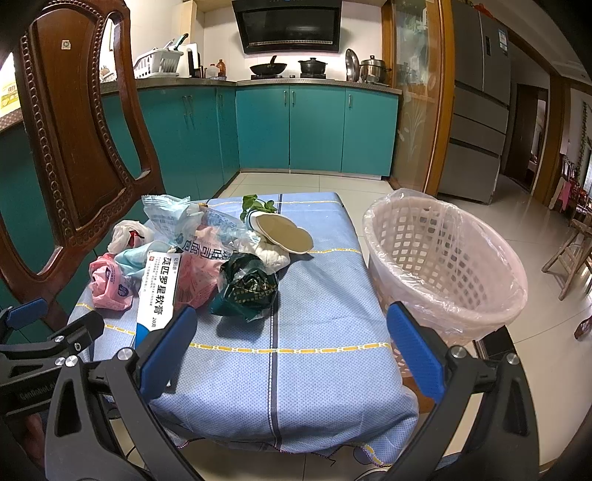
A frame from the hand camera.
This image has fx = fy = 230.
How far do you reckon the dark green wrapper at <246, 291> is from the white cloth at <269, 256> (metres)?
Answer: 0.064 m
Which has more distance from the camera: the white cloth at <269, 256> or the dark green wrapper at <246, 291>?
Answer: The white cloth
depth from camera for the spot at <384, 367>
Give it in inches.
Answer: 6.9 in
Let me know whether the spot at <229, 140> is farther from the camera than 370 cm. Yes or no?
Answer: No
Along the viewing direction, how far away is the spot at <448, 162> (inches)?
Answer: 57.0 in
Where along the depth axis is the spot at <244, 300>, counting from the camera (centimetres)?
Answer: 20.8 cm
